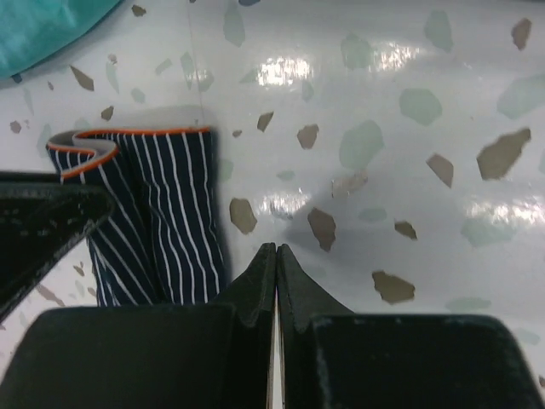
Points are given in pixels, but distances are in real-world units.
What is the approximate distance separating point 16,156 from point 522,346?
299 millimetres

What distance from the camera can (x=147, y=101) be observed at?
166 millimetres

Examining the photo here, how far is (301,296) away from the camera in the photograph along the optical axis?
0.086 metres

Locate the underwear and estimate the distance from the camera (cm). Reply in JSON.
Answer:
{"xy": [162, 213], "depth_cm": 16.3}

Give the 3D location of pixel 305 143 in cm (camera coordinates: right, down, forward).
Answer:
(1.1, -2.8, 14.4)

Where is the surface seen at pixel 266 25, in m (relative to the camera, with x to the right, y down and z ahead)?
(-0.005, -0.074, 0.134)

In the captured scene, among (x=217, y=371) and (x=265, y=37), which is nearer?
(x=217, y=371)

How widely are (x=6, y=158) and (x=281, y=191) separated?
0.197 meters

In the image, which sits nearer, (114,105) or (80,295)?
(114,105)

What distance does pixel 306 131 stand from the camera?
0.464ft

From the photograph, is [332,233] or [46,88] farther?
[46,88]

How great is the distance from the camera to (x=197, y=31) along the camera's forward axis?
14.5 cm

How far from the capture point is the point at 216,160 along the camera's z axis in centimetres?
16.2

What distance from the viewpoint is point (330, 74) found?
5.15 inches

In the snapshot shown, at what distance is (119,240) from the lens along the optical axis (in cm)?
14.7

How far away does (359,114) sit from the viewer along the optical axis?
5.18 inches

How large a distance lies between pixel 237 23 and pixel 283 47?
0.023 metres

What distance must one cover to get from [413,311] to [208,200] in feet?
0.355
